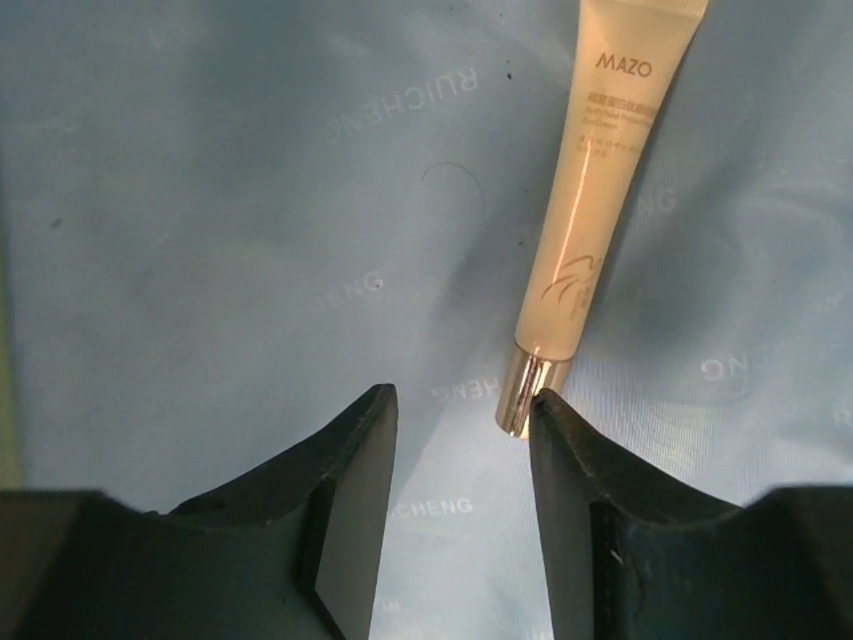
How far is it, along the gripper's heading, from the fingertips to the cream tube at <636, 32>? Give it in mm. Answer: 52 millimeters
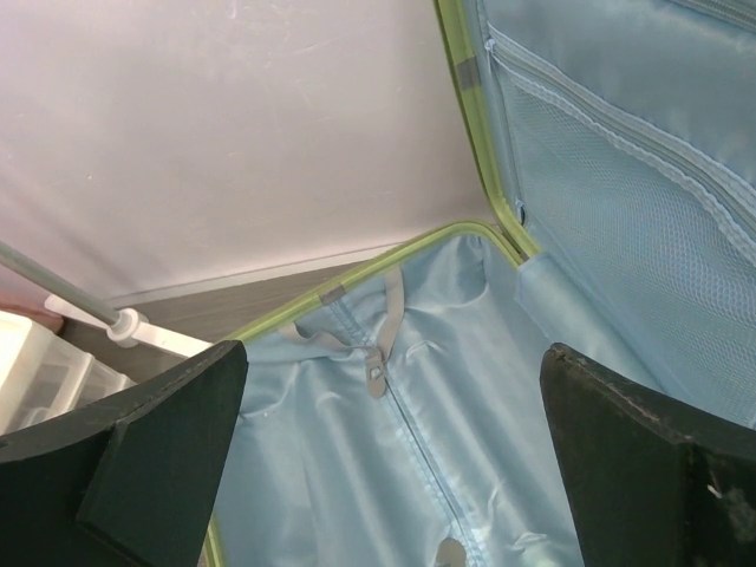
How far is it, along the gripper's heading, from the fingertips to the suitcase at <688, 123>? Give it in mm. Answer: 139 millimeters
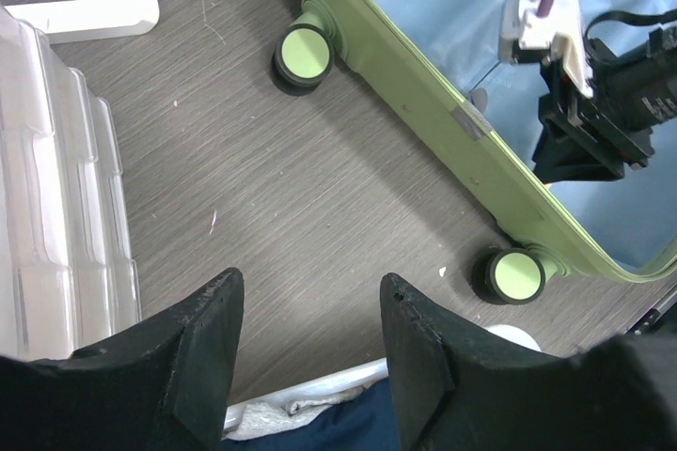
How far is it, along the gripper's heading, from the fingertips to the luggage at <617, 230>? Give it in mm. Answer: 177 millimeters
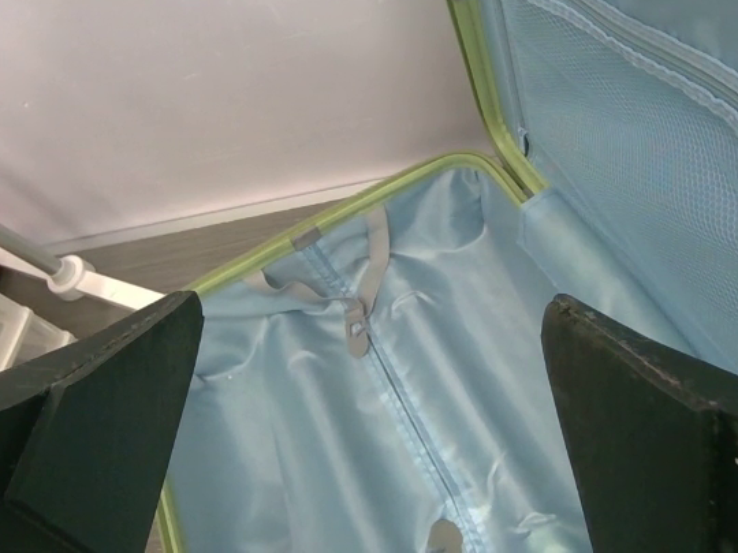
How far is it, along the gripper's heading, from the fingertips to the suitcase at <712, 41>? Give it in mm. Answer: 141 millimeters
